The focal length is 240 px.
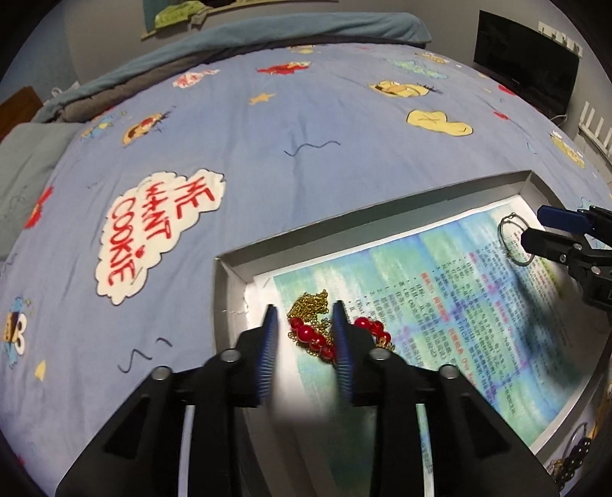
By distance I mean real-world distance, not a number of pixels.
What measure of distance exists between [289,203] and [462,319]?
150 mm

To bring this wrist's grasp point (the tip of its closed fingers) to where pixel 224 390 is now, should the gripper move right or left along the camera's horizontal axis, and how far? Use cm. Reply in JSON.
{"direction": "left", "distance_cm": 2.5}

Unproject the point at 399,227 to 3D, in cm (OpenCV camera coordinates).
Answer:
(6.4, -1.7, 15.0)

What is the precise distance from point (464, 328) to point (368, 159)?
0.542 feet

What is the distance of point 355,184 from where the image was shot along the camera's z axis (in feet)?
0.61

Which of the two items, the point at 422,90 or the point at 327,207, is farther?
the point at 422,90

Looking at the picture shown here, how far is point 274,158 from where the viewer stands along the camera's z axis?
0.22 m

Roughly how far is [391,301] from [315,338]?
0.164ft

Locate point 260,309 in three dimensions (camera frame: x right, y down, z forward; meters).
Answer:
(-0.027, 0.035, 0.139)

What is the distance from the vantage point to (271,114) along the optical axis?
0.912 feet

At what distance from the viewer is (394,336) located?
0.397 feet

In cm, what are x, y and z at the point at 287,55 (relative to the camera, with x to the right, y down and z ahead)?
(-5.6, -59.8, 52.6)

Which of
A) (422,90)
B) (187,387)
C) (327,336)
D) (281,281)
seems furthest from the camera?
(422,90)

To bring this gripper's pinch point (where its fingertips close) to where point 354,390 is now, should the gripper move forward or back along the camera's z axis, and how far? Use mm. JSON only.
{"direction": "back", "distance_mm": 65}

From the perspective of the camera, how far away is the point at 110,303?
0.468 feet

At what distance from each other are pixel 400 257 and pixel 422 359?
0.222 ft

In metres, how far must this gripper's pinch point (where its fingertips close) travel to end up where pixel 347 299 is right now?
0.03

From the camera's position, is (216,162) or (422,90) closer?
(216,162)

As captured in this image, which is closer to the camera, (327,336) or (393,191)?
(327,336)

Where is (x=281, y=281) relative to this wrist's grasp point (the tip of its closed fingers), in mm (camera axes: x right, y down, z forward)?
(-15, -17, 15)

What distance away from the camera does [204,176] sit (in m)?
0.21

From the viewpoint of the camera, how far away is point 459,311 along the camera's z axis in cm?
12.2

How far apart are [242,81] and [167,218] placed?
1.309 ft

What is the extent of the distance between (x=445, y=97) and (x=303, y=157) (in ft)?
1.10

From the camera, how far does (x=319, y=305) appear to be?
136mm

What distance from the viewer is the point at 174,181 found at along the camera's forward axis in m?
0.21

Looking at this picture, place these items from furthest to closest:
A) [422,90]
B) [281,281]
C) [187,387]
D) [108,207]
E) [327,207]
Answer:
1. [422,90]
2. [108,207]
3. [327,207]
4. [281,281]
5. [187,387]
